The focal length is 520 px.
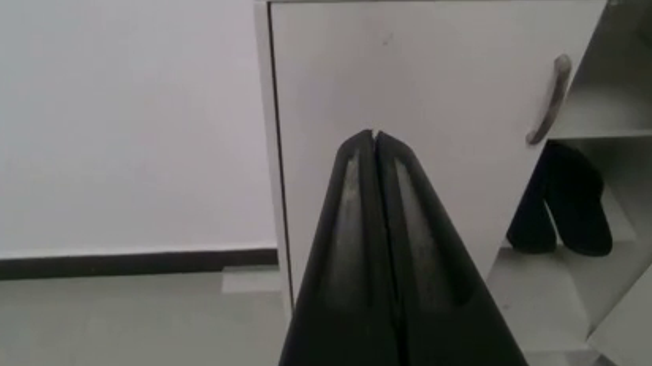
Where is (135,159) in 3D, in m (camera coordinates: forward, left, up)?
(0.907, 0.333, 0.042)

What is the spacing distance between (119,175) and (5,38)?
0.967 feet

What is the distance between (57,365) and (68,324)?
8.5 cm

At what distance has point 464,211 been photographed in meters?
0.585

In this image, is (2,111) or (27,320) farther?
(27,320)

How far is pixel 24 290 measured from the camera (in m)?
1.134

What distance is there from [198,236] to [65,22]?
51.0 centimetres

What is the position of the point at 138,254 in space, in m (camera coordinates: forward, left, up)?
(1.106, 0.398, -0.150)

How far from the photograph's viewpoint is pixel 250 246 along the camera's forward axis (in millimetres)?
1125

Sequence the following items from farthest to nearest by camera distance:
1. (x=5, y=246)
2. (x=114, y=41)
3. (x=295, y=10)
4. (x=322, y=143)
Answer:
1. (x=5, y=246)
2. (x=114, y=41)
3. (x=322, y=143)
4. (x=295, y=10)

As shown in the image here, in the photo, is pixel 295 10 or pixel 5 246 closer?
pixel 295 10

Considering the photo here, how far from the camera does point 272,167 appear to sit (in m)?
0.482

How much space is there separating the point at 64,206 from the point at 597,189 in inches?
37.46

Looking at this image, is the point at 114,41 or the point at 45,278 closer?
the point at 114,41

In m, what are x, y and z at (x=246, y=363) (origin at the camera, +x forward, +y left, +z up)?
(1.051, 0.161, -0.362)

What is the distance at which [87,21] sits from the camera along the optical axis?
0.709 m

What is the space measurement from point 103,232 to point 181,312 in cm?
23.3

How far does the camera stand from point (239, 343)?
42.42 inches

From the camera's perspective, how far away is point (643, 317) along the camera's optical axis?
80.5cm

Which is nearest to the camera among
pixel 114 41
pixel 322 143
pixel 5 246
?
pixel 322 143

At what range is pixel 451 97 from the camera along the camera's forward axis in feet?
1.482

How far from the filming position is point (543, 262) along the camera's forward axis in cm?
103.8

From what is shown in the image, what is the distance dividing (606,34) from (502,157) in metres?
0.394
